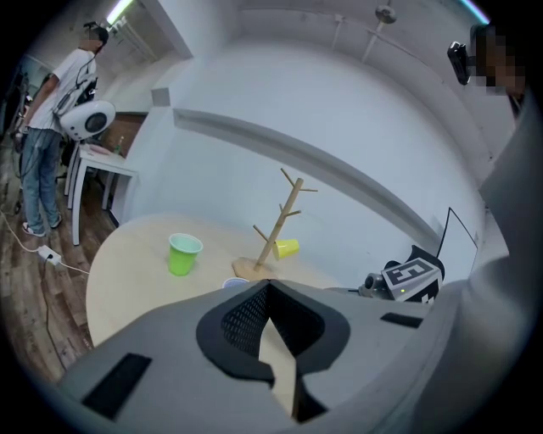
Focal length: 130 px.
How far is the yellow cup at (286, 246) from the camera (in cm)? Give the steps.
Physical span: about 8.9 cm
Edge pixels: (273, 251), (298, 242)
Span in the image = sqrt((298 - 273)^2 + (251 - 242)^2) = 27 px
Distance = focal length * physical span / span in the image = 130 * 8.9 / 27 = 42.9 cm
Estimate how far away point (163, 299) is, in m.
0.159
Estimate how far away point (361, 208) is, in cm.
92.7
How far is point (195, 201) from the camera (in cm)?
105.7
